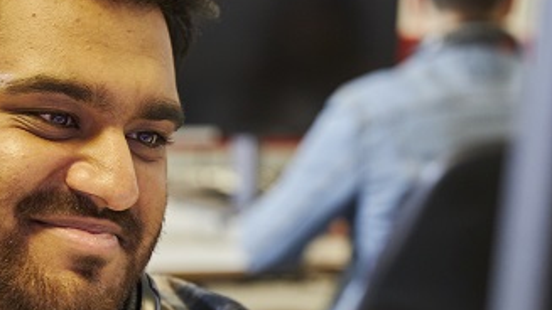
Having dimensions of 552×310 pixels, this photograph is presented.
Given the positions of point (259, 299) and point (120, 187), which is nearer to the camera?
point (120, 187)

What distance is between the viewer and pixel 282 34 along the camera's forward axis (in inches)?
106

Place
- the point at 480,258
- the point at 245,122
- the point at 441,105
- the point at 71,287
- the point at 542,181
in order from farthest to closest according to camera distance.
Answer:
1. the point at 245,122
2. the point at 441,105
3. the point at 480,258
4. the point at 71,287
5. the point at 542,181

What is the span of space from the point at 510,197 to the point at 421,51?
1985 millimetres

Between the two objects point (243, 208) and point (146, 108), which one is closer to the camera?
point (146, 108)

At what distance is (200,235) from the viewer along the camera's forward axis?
2.53 meters

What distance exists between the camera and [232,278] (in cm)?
234

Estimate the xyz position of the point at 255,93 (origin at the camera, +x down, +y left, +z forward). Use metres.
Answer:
(-0.13, 0.04, 2.67)

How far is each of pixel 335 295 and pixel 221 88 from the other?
586 millimetres

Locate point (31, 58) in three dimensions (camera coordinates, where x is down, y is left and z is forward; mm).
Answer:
(-74, 185, 960)

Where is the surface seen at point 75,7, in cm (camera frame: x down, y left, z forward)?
(-11, 15, 98)

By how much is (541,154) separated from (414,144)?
185 cm

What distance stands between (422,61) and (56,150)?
57.7 inches

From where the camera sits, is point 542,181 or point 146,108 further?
point 146,108

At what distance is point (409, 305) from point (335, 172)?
0.37 metres

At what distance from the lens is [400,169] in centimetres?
224

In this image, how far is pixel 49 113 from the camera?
3.15 ft

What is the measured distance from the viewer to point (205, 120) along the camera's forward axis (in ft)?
8.62

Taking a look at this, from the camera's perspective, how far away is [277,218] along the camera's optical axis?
2.27 meters

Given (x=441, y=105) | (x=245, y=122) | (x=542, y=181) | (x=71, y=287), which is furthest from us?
(x=245, y=122)

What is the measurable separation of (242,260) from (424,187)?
0.56 metres

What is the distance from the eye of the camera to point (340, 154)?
2254 millimetres

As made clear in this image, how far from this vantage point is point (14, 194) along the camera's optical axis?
94cm
